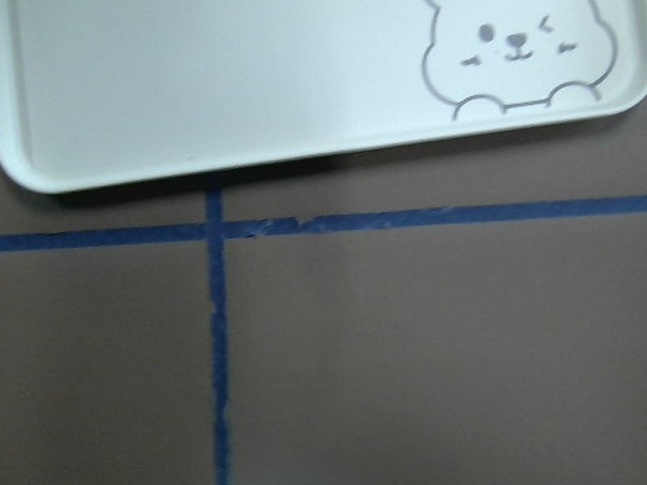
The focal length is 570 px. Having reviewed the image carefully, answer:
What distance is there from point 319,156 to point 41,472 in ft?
0.80

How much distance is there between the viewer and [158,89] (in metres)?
0.34

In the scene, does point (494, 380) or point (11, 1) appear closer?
point (494, 380)

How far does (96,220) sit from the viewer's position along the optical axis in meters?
0.34

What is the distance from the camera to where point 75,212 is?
0.34m

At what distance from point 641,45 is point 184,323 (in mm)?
310

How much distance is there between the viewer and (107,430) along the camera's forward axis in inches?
13.05

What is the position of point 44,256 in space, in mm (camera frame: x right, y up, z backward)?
(-163, -8, -340)

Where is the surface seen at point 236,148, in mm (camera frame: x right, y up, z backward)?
(-51, 55, -335)

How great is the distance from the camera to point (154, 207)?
33.8 centimetres

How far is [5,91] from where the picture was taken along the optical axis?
1.122 feet

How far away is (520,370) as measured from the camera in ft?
1.05

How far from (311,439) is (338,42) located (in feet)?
0.76

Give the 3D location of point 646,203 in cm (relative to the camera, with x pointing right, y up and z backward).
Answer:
(18.6, 2.3, -32.4)

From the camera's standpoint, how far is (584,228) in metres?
0.32

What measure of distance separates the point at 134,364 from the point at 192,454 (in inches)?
2.43

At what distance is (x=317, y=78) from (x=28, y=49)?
0.567ft

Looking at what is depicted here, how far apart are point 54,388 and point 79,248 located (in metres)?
0.08

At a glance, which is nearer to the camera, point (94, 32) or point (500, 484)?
point (500, 484)

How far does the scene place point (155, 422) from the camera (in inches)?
13.01
